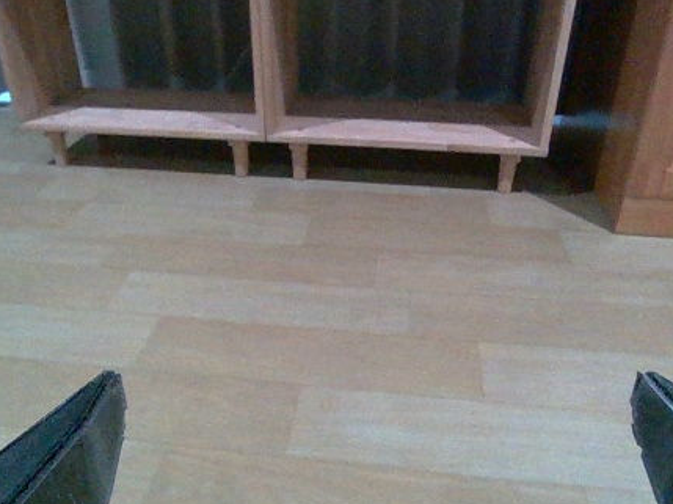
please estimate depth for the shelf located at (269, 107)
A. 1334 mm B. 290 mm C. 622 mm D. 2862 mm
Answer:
A. 1334 mm
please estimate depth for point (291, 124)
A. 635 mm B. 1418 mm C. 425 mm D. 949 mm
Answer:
B. 1418 mm
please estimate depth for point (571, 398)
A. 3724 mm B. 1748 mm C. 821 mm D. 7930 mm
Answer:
C. 821 mm
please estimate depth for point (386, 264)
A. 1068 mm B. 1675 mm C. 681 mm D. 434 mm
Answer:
A. 1068 mm
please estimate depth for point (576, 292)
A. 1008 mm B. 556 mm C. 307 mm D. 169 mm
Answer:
A. 1008 mm
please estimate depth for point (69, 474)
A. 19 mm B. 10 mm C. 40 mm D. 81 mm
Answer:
D. 81 mm
